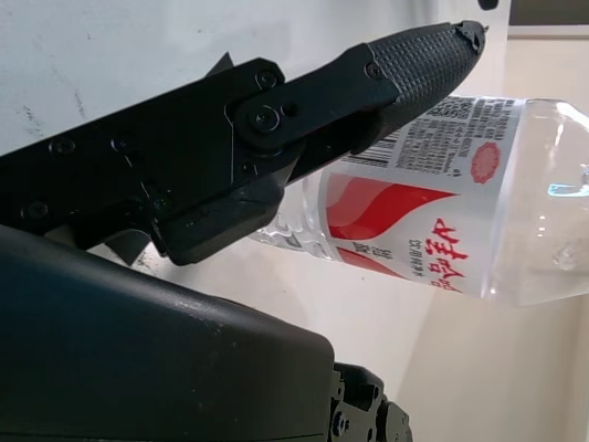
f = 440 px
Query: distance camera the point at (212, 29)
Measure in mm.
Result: It's roughly 178 mm from the lens.
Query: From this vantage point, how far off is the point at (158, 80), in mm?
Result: The camera is 163 mm from the point at (158, 80).
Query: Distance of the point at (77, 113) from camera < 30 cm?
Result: yes
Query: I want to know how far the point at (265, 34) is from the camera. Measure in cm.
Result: Somewhere near 20.5 cm.
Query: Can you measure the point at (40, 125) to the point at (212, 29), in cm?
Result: It comes to 8.0 cm.
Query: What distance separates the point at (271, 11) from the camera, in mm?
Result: Around 205 mm.
